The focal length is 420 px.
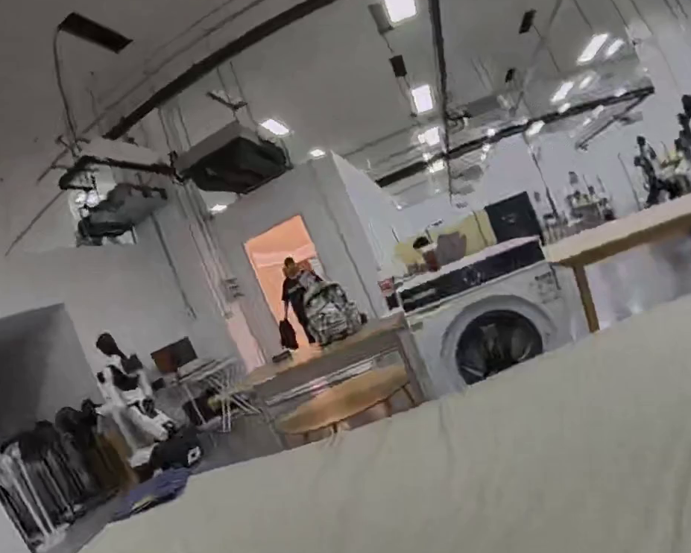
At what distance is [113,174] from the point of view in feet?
19.119

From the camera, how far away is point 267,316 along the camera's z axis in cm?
721.7

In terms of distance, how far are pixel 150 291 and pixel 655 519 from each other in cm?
698.0

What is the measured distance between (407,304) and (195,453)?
325.5 centimetres

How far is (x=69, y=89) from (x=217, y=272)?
152.12 inches

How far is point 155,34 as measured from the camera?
5152 mm

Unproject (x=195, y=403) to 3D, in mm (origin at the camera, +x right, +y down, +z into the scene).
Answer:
(-2152, 1712, 5589)

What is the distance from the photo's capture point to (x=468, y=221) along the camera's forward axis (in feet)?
26.308

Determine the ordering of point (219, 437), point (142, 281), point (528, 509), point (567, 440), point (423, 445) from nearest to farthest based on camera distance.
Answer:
point (528, 509) → point (567, 440) → point (423, 445) → point (219, 437) → point (142, 281)

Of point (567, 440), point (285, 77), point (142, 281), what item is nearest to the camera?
point (567, 440)

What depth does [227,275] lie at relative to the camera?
7176 millimetres

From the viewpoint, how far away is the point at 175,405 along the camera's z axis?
18.838 feet

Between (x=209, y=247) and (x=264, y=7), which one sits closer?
(x=264, y=7)

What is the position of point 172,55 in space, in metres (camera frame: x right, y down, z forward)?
(-2.626, -3.412, 5.666)

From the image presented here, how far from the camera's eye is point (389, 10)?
3939mm

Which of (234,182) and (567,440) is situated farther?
(234,182)

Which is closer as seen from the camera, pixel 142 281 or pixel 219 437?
pixel 219 437

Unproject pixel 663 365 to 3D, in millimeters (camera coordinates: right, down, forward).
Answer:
(612, 147, 651)

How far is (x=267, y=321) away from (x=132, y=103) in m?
4.346

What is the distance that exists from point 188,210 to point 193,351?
2349 mm

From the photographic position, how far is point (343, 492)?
2.532 feet

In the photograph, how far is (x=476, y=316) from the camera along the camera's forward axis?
1.568 meters

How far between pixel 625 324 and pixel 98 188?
662.2 cm
